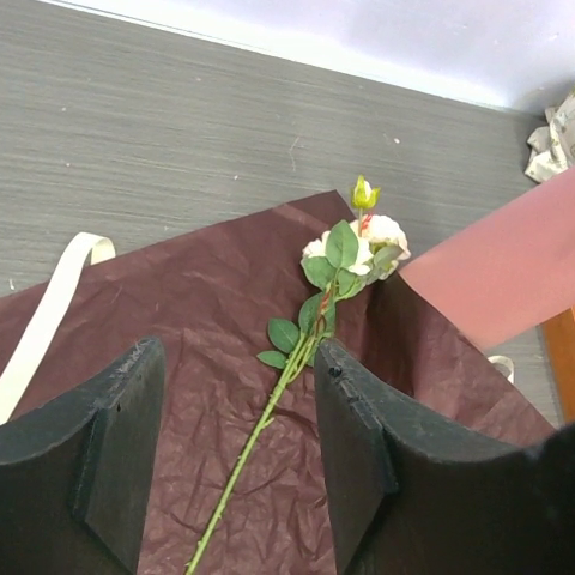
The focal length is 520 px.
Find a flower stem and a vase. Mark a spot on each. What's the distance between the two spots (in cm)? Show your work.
Flower stem: at (296, 362), depth: about 51.5 cm
Vase: at (550, 250), depth: about 39.0 cm
Gap in the image plane: about 20.7 cm
Depth gap = 51.5 - 39.0 = 12.5 cm
Distance = sqrt(gap in the image plane^2 + depth gap^2) = sqrt(20.7^2 + 12.5^2) = 24.2 cm
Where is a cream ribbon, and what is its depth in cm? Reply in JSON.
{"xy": [88, 244], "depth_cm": 48.9}
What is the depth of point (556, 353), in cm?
64.2
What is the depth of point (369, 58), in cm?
74.2
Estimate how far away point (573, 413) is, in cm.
61.1
